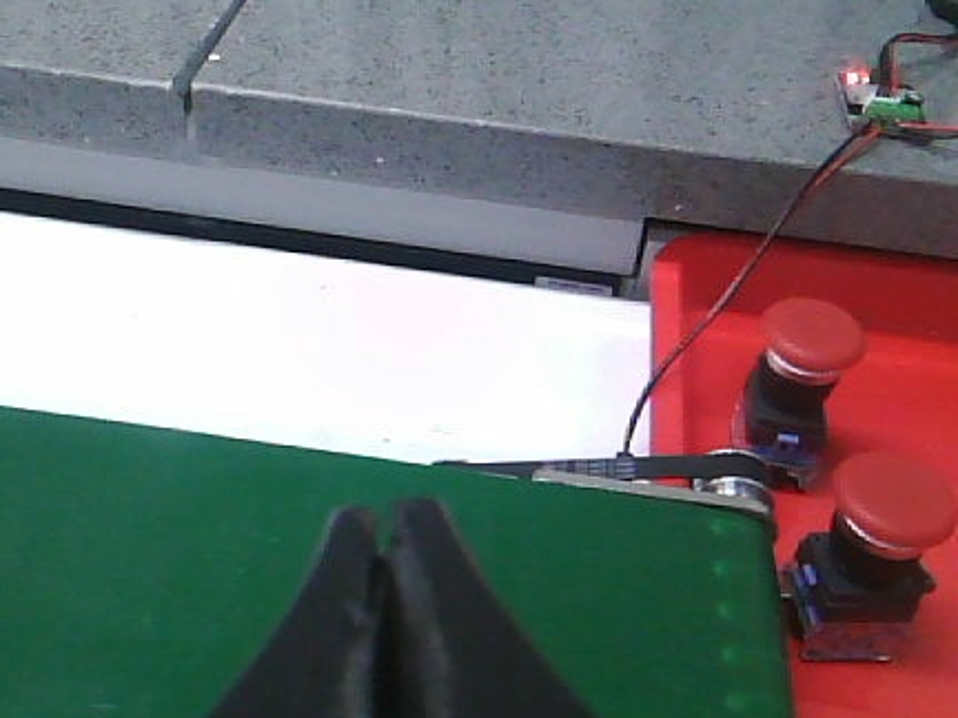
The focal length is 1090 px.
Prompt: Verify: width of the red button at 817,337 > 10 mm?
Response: Yes

